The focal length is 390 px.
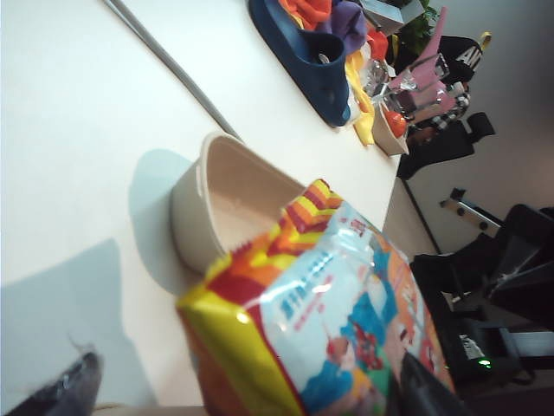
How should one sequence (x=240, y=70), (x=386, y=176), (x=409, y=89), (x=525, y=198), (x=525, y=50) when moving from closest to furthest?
1. (x=240, y=70)
2. (x=386, y=176)
3. (x=409, y=89)
4. (x=525, y=50)
5. (x=525, y=198)

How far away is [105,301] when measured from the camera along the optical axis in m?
0.216

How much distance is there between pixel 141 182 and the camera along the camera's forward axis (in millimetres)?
271

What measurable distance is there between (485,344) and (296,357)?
0.492m

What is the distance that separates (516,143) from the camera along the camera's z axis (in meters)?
4.347

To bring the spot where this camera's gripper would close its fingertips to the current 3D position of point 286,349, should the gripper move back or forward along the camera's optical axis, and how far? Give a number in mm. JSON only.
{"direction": "back", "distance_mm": 18}

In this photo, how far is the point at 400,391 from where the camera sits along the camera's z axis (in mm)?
89

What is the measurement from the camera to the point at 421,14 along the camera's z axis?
4.384 feet

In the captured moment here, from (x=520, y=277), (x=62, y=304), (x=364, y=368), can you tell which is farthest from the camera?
(x=520, y=277)

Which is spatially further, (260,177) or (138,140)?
(260,177)

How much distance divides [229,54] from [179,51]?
0.348 feet

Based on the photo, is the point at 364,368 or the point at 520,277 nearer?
the point at 364,368

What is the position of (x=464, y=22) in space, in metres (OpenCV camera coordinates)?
(1.873, -1.946, 4.110)

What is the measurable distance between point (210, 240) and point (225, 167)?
0.304ft

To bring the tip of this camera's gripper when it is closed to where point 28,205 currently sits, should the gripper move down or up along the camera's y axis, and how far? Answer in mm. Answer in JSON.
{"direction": "up", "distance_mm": 40}

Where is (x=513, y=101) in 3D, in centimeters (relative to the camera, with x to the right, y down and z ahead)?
(245.1, -114.6, 422.3)

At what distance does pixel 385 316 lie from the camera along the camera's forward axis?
0.109 meters

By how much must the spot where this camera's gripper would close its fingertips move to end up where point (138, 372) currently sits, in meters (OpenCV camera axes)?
(-0.071, 0.052, 0.122)

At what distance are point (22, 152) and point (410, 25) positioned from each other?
55.48 inches

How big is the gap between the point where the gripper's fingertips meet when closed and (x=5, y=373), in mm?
132

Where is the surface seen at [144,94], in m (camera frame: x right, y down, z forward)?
(-0.109, -0.089, 0.309)

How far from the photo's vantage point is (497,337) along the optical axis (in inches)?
19.21

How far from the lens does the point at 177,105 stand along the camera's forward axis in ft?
1.119

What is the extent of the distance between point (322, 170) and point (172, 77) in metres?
0.296

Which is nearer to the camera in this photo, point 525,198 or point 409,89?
point 409,89

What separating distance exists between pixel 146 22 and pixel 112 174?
0.171 meters

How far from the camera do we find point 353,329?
0.306 ft
